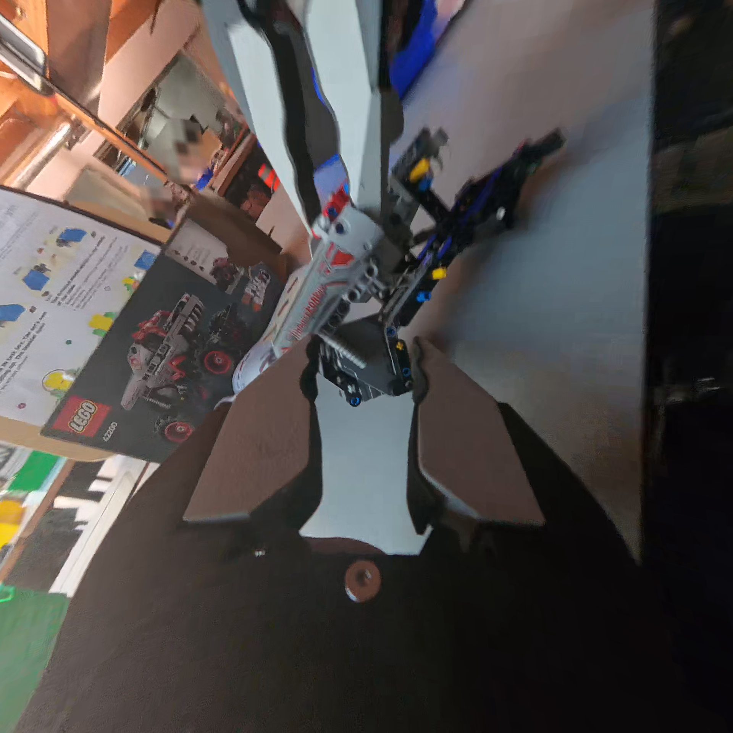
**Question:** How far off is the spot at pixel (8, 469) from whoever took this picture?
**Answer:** ~1.72 meters

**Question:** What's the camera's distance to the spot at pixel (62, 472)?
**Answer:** ~1.29 meters

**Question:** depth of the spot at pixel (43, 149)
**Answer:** ~4.35 meters

